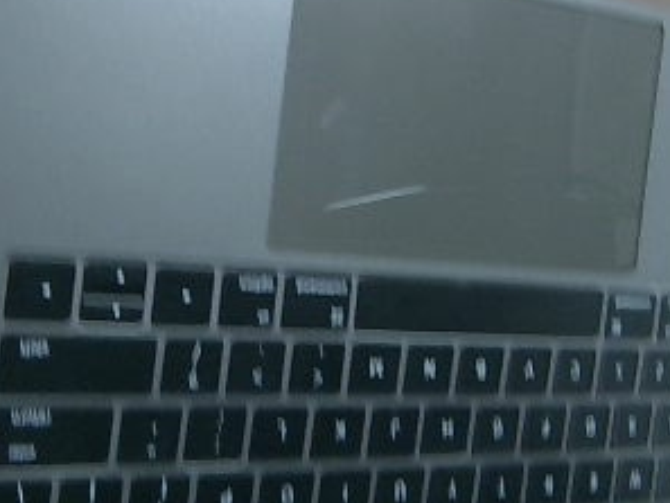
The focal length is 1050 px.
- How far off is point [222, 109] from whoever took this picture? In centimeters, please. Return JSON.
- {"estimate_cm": 28.2}
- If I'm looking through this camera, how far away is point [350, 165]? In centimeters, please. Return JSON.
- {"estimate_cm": 30.3}
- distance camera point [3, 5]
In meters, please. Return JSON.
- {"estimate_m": 0.252}
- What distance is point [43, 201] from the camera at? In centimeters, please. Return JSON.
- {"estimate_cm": 26.4}
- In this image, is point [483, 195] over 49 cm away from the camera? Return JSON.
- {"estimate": false}
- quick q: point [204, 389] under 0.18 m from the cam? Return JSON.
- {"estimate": false}
